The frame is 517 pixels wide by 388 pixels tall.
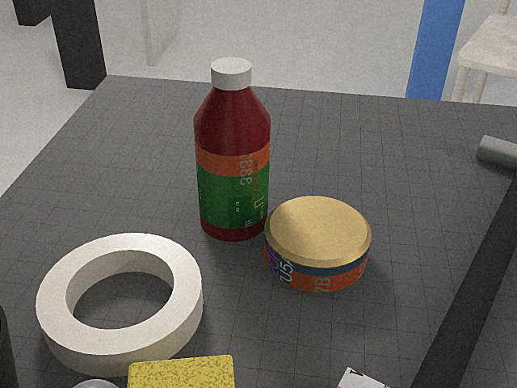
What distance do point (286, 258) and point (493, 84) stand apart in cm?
217.6

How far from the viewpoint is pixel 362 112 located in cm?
63.6

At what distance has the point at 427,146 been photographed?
1.892 ft

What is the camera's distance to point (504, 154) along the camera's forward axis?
0.53 m

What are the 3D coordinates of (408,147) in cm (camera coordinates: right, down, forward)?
(16.4, -5.1, 57.5)

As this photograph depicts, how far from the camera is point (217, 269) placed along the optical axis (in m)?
0.42

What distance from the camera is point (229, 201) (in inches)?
16.64

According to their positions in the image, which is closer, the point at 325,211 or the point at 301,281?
the point at 301,281

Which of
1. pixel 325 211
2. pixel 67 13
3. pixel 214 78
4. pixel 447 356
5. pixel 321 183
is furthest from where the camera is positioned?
pixel 67 13

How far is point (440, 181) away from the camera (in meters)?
0.53

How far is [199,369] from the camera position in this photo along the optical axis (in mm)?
305

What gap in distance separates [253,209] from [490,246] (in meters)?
0.19

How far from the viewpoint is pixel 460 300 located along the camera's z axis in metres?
0.37

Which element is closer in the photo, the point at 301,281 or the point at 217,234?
the point at 301,281

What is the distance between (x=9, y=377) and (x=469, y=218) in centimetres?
39.0

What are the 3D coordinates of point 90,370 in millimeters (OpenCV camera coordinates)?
(-109, 115, 341)

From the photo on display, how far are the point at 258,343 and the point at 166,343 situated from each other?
65mm
